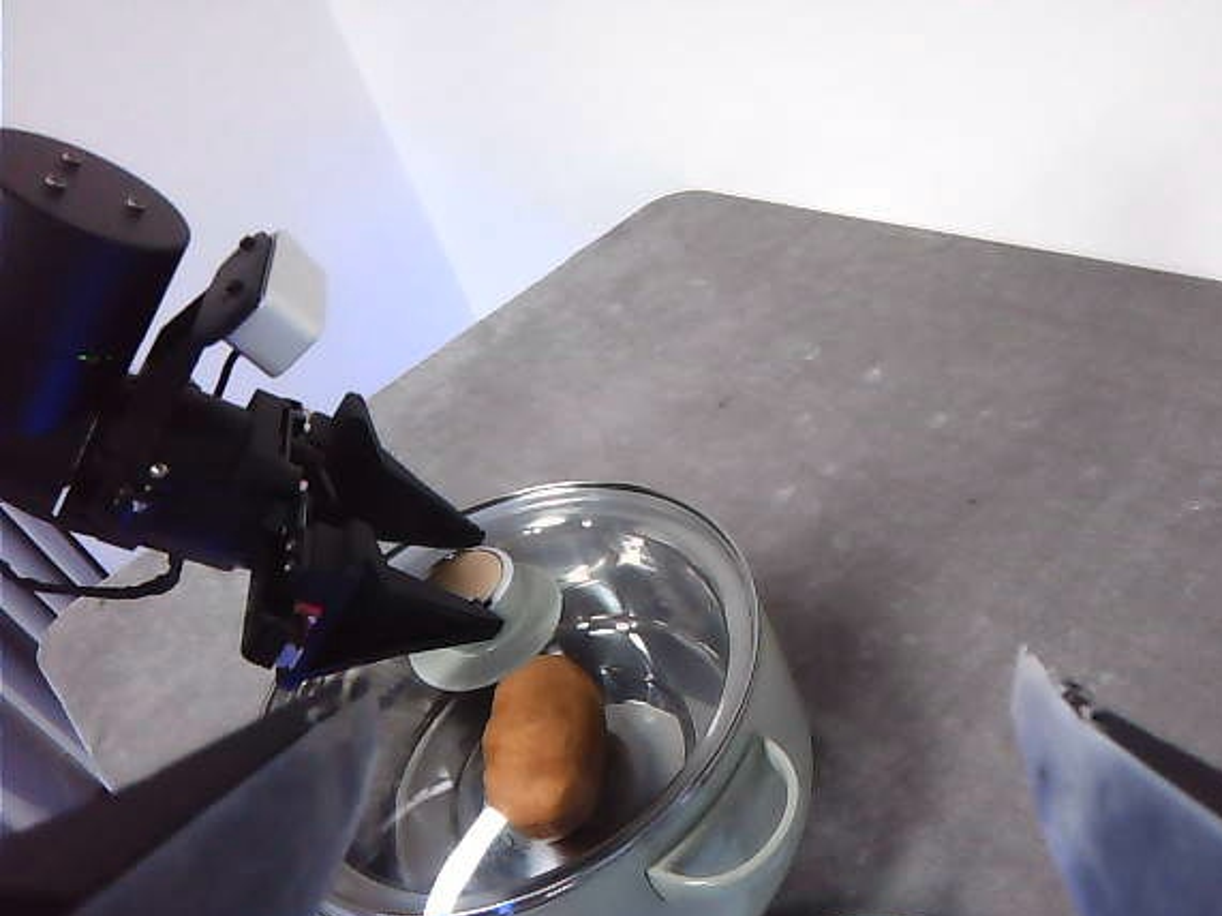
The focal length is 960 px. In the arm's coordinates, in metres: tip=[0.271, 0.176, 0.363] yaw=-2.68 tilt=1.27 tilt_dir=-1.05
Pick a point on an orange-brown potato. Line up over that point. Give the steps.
Orange-brown potato: at (542, 741)
Where the gripper would land: below the picture
Gap right in the picture ≈ -0.121 m
Gap up in the picture ≈ 0.193 m
Picture right, in the arm's axes = (cos(yaw), sin(yaw)) = (cos(-2.68), sin(-2.68)) = (-0.895, -0.445)
Picture up, in the arm's axes = (-sin(yaw), cos(yaw)) = (0.445, -0.895)
Move = gap right × picture right + gap up × picture up = -0.121 × (-0.895, -0.445) + 0.193 × (0.445, -0.895) = (0.194, -0.119) m
Goal = tip + move = (0.271, 0.176) + (0.194, -0.119) = (0.465, 0.057) m
Distance to move = √(0.194² + (-0.119)²) = 0.228 m
Lined up already (within 0.02 m)? 0.228 ≥ 0.02, so no
